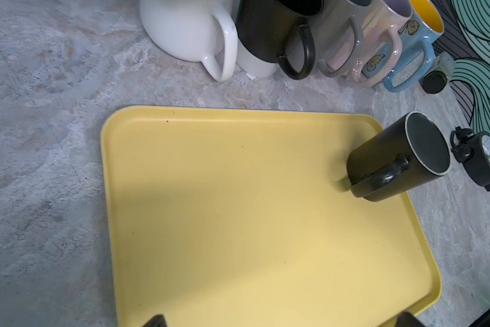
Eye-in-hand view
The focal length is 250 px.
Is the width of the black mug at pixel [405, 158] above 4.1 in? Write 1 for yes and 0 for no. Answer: 0
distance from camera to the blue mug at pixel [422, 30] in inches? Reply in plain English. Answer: Around 14.5 in.
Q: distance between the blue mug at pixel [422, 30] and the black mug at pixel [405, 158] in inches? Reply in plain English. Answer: Somewhere around 8.6 in.
